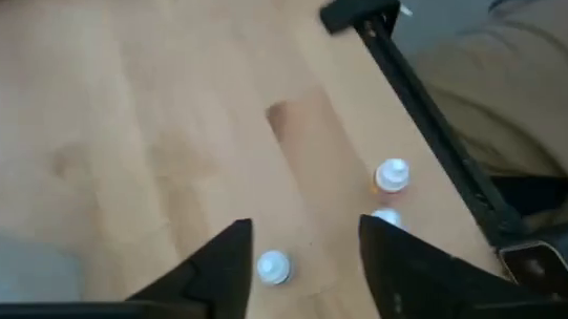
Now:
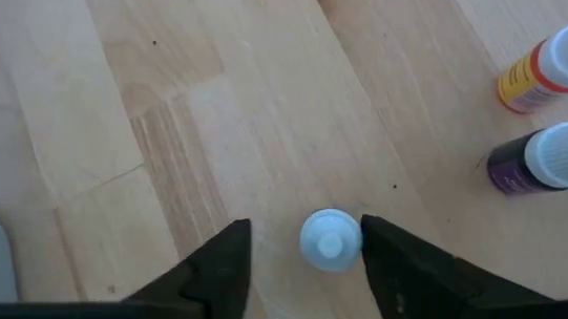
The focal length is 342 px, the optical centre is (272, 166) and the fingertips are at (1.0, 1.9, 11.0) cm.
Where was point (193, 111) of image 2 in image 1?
[198, 196]
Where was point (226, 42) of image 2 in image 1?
[219, 155]
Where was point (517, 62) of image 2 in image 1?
[372, 175]
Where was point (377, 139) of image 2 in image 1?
[303, 215]
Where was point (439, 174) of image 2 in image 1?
[336, 237]
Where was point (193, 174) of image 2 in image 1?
[197, 234]
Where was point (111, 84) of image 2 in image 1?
[149, 176]
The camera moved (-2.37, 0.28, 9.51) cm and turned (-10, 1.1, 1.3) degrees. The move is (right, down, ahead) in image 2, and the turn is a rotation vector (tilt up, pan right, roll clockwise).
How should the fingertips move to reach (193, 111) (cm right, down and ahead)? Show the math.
In image 1: (198, 196)
Lens distortion: small
Corrected for the turn = (198, 196) rotated by (10, -1.1, -1.3) degrees = (191, 138)
Parallax in y = 138 - 111 = 27 px
Pixels from centre = 138 - 166 = -28 px
Depth = (focal length × move down - pixels from centre × move ahead) / parallax = (342 × 0.28 - (-28) × 9.51) / 27 = (95.76 - (-266.28)) / 27 = 362.04 / 27 = 13.4 cm
Right of the camera = (x - centre x) × depth / focal length = (193 - 272) × 13.4 / 342 = -3.1 cm
Down from the camera = (y - centre y) × depth / focal length = (111 - 166) × 13.4 / 342 = -2.2 cm
From the fingertips = (right, down, depth) - fingertips = (-3.1, -2.2, 13.4) - (1.0, 1.9, 11.0) = (-4.1, -4.1, 2.4) cm
Between the fingers? no
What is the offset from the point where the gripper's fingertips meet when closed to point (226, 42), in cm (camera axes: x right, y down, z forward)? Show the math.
In image 1: (219, 155)
Lens distortion: small
Corrected for the turn = (219, 155) rotated by (10, -1.1, -1.3) degrees = (210, 95)
Parallax in y = 95 - 42 = 53 px
Pixels from centre = 95 - 166 = -71 px
Depth = (focal length × move down - pixels from centre × move ahead) / parallax = (342 × 0.28 - (-71) × 9.51) / 53 = (95.76 - (-675.21)) / 53 = 770.97 / 53 = 14.5 cm
Right of the camera = (x - centre x) × depth / focal length = (226 - 272) × 14.5 / 342 = -2.0 cm
Down from the camera = (y - centre y) × depth / focal length = (42 - 166) × 14.5 / 342 = -5.3 cm
From the fingertips = (right, down, depth) - fingertips = (-2.0, -5.3, 14.5) - (1.0, 1.9, 11.0) = (-3.0, -7.2, 3.5) cm
Between the fingers? no
